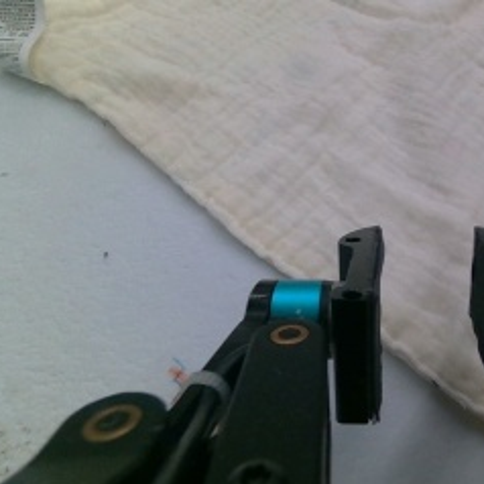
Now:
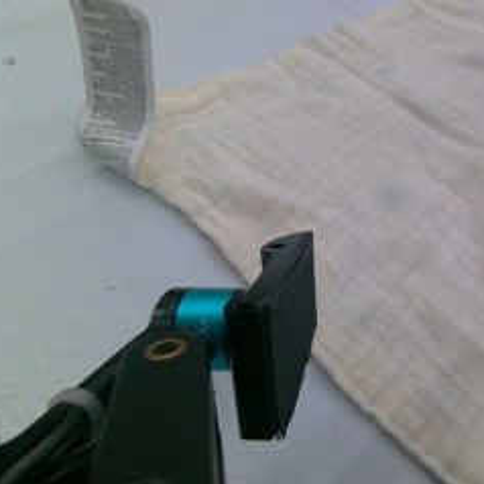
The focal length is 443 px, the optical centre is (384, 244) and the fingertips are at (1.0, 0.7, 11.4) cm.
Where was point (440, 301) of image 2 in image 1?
[347, 154]
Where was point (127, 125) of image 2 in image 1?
[17, 24]
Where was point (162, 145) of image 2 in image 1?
[59, 44]
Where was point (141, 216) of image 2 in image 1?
[38, 109]
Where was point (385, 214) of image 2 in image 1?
[294, 85]
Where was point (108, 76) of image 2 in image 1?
out of view
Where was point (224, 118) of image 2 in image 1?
[131, 21]
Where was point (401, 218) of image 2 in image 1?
[310, 86]
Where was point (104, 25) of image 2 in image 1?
out of view
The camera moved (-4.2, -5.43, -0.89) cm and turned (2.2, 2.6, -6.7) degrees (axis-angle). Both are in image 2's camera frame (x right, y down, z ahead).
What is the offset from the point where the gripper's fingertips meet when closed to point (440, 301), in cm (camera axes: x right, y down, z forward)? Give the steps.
Same point in image 1: (347, 154)
Lens distortion: small
Corrected for the turn = (347, 154) rotated by (-2.2, -2.6, 6.7) degrees = (337, 166)
Disparity in y = 166 - 301 = -135 px
Pixels from centre = 166 - 244 = -78 px
Depth = (focal length * move down - pixels from centre * move ahead) / disparity = (443 * (-5.43) - (-78) * (-0.89)) / (-135) = (-2405.49 - 69.42) / (-135) = -2474.91 / (-135) = 18.3 cm
Right of the camera = (x - centre x) * depth / focal length = (440 - 384) * 18.3 / 443 = 2.3 cm
Down from the camera = (y - centre y) * depth / focal length = (301 - 244) * 18.3 / 443 = 2.4 cm
From the fingertips = (right, down, depth) - fingertips = (2.3, 2.4, 18.3) - (1.0, 0.7, 11.4) = (1.3, 1.7, 6.9) cm
Between the fingers? no
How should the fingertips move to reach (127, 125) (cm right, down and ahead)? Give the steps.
Same point in image 1: (17, 24)
Lens distortion: small
Corrected for the turn = (17, 24) rotated by (-2.2, -2.6, 6.7) degrees = (18, -6)
Disparity in y = -6 - 125 = -131 px
Pixels from centre = -6 - 244 = -250 px
Depth = (focal length * move down - pixels from centre * move ahead) / disparity = (443 * (-5.43) - (-250) * (-0.89)) / (-131) = (-2405.49 - 222.5) / (-131) = -2627.99 / (-131) = 20.1 cm
Right of the camera: about -11.8 cm
Down from the camera: about -5.5 cm
From the fingertips = (right, down, depth) - fingertips = (-11.8, -5.5, 20.1) - (1.0, 0.7, 11.4) = (-12.8, -6.2, 8.7) cm
Between the fingers? no
